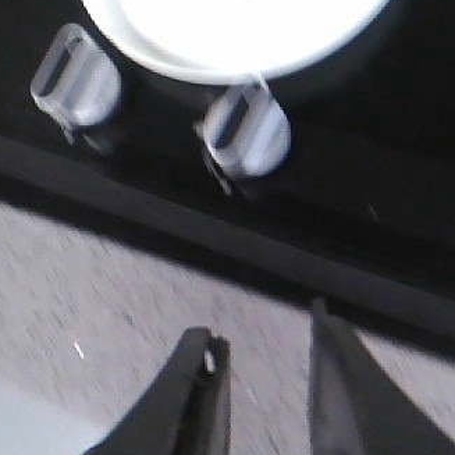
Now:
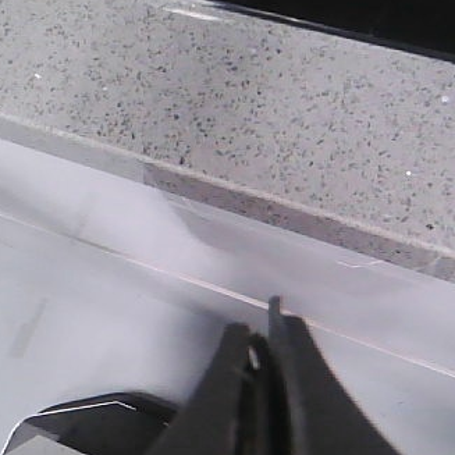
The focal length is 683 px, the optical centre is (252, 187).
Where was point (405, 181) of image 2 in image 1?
out of view
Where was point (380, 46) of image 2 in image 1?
out of view
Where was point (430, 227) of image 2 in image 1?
out of view
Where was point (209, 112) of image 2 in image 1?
[285, 436]
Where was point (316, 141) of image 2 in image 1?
out of view
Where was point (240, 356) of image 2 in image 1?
on the gripper
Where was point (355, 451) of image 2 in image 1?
on the gripper
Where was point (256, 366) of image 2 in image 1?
on the gripper
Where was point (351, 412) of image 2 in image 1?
on the gripper
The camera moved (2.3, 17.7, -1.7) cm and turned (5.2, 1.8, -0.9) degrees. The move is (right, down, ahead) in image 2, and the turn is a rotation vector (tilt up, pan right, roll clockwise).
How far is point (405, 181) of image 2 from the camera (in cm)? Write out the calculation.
Same point in image 1: out of view, so can't triangulate
Estimated depth ≈ 29.2 cm
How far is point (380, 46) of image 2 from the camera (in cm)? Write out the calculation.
Same point in image 1: out of view, so can't triangulate
Estimated depth ≈ 31.8 cm
